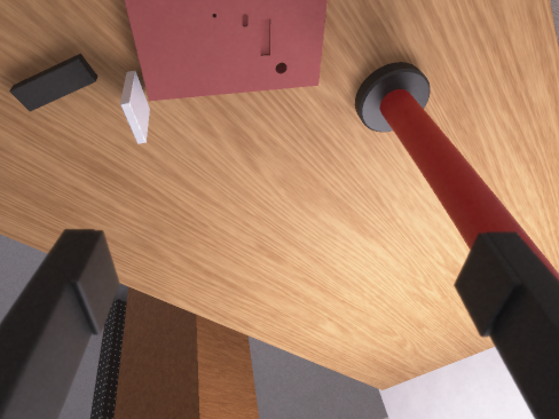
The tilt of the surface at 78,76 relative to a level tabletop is 0 degrees.
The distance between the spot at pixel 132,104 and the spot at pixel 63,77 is 8.5 cm.
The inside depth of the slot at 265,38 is 0.4 cm.
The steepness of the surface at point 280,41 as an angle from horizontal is 0 degrees.
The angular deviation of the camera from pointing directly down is 49 degrees.
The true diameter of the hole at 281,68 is 1.3 cm.
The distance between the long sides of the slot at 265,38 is 1.1 cm.
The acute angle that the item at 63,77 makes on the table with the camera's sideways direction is 18 degrees.
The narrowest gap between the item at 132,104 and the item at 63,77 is 3.1 cm.
